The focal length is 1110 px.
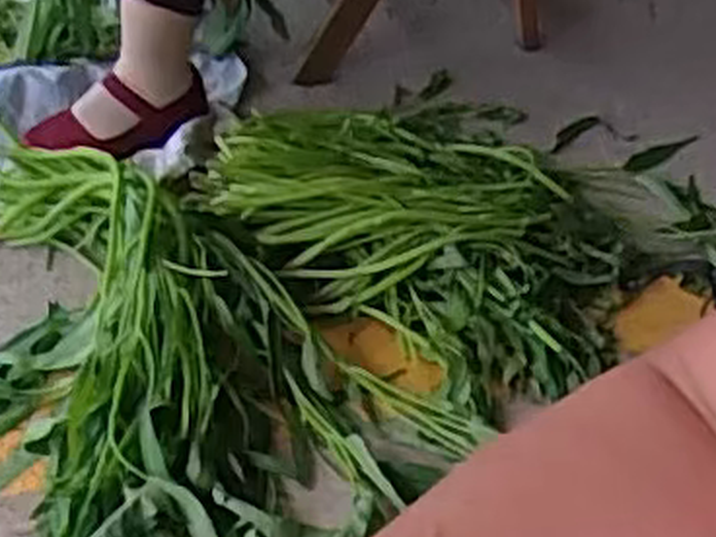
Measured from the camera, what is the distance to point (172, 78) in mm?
1353

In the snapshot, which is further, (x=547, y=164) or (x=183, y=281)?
(x=547, y=164)

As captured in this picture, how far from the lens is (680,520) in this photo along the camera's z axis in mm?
298

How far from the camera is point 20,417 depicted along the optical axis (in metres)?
0.994

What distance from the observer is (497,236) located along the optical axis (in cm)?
116.4

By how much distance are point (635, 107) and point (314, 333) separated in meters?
0.670

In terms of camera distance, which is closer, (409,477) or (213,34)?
(409,477)

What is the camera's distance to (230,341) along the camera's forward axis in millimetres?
1038

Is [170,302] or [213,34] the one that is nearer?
[170,302]

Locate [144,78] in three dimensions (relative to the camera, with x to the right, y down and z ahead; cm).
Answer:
(-25.6, -22.8, 133.8)

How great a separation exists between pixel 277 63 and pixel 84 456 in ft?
2.663

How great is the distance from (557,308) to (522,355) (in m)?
0.081

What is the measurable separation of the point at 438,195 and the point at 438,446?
0.980 ft

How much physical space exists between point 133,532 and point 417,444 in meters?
0.274

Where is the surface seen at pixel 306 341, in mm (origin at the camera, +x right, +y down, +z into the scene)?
(-50, 70, 1067)

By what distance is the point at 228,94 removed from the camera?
150.9 centimetres

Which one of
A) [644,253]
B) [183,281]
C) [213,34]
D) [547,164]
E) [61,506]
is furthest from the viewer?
[213,34]

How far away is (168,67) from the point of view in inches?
52.53

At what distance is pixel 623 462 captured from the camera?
0.302 metres

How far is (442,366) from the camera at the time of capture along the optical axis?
3.553 feet

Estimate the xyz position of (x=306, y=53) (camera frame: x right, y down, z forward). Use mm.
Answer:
(-72, -297, 1553)

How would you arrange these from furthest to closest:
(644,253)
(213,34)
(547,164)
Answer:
1. (213,34)
2. (547,164)
3. (644,253)

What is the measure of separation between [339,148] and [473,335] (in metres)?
0.277
